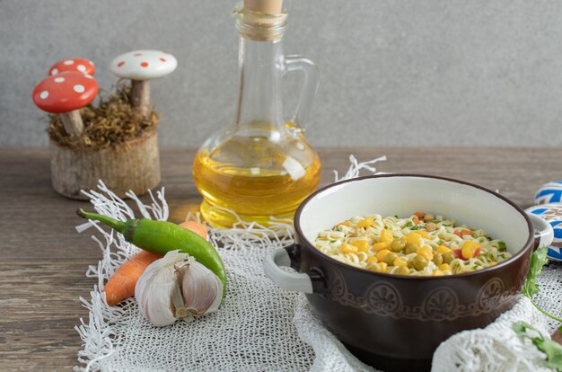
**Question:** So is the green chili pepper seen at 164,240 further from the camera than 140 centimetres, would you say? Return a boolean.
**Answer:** False

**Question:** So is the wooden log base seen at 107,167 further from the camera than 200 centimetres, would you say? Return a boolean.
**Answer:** False

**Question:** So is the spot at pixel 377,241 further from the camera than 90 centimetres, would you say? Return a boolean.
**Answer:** False

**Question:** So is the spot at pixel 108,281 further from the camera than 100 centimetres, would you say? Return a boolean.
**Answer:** False

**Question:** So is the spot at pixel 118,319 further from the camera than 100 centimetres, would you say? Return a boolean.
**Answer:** False

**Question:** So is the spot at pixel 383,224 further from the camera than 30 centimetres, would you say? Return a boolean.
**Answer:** True

